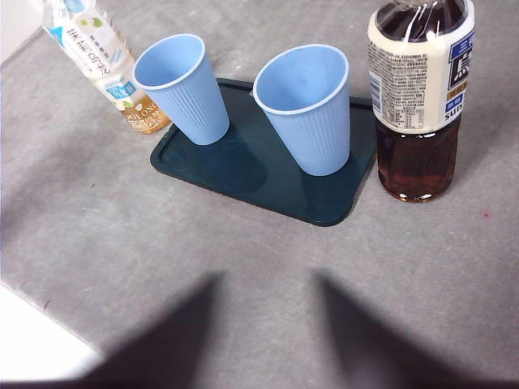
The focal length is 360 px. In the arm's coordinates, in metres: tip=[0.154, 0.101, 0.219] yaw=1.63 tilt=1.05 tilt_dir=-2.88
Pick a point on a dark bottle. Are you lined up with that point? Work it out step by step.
Dark bottle: at (417, 98)
Where the gripper would land if lowered straight down: (356, 385)
Gap right in the picture ≈ 0.078 m
Gap up in the picture ≈ 0.140 m
Picture right, in the arm's axes = (cos(yaw), sin(yaw)) = (cos(1.63), sin(1.63)) = (-0.059, 0.998)
Picture up, in the arm's axes = (-sin(yaw), cos(yaw)) = (-0.998, -0.059)
Move = gap right × picture right + gap up × picture up = 0.078 × (-0.059, 0.998) + 0.140 × (-0.998, -0.059) = (-0.144, 0.070) m
Target = tip + move = (0.154, 0.101) + (-0.144, 0.070) = (0.010, 0.171) m
Length of the move = √((-0.144)² + 0.070²) = 0.160 m
Lined up (within 0.02 m)? 0.160 ≥ 0.02, so no
